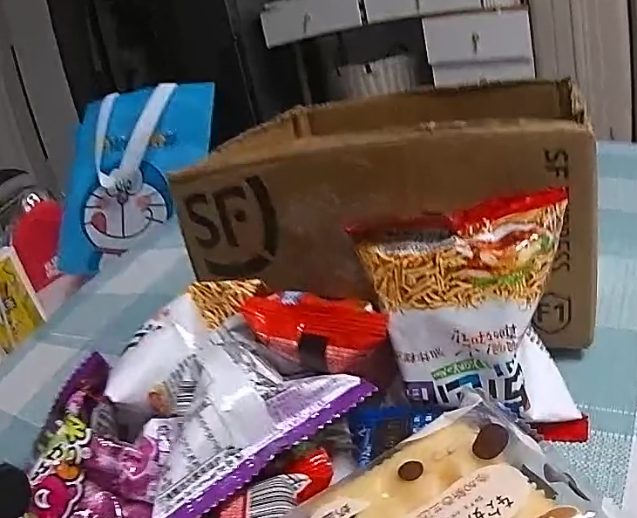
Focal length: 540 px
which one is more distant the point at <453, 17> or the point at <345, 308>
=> The point at <453, 17>
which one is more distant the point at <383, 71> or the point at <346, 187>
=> The point at <383, 71>
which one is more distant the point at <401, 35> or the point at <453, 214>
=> The point at <401, 35>
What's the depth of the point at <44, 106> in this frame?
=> 3.27 m
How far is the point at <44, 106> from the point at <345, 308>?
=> 3.80 m
